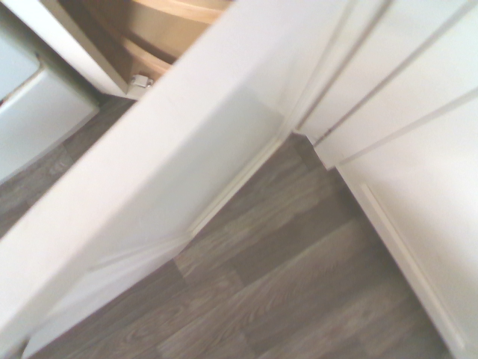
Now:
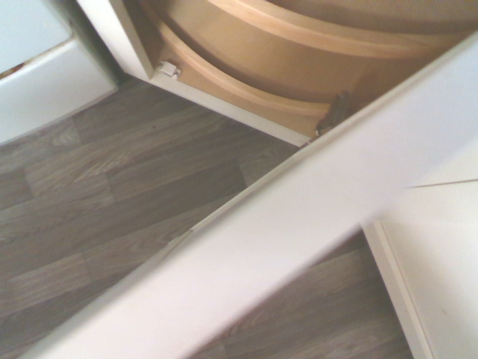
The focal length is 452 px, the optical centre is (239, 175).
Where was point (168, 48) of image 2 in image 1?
[137, 62]
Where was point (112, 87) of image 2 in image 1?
[92, 109]
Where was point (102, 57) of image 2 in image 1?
[77, 83]
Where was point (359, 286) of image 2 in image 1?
[363, 253]
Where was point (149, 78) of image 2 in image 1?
[125, 93]
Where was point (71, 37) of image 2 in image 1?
[40, 68]
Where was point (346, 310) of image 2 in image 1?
[355, 278]
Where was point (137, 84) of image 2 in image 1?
[117, 102]
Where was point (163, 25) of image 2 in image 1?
[126, 41]
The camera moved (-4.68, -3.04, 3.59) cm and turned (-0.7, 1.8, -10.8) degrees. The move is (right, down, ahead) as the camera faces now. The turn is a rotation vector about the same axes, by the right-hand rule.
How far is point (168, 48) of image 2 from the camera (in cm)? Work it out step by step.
In image 1: (137, 62)
Lens distortion: small
Corrected for the turn = (137, 62) rotated by (0.7, -1.8, 10.8) degrees = (146, 37)
Disparity in x = 146 − 168 = -22 px
Pixels from centre = 146 − 239 = -93 px
Depth = (focal length × move right − pixels from centre × move ahead) / disparity = (452 × (-4.68) − (-93) × 3.59) / (-22) = (-2115.36 − (-333.87)) / (-22) = -1781.49 / (-22) = 81.0 cm
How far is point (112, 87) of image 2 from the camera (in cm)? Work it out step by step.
In image 1: (92, 109)
Lens distortion: small
Corrected for the turn = (92, 109) rotated by (0.7, -1.8, 10.8) degrees = (92, 75)
Disparity in x = 92 − 112 = -20 px
Pixels from centre = 92 − 239 = -147 px
Depth = (focal length × move right − pixels from centre × move ahead) / disparity = (452 × (-4.68) − (-147) × 3.59) / (-20) = (-2115.36 − (-527.73)) / (-20) = -1587.63 / (-20) = 79.4 cm
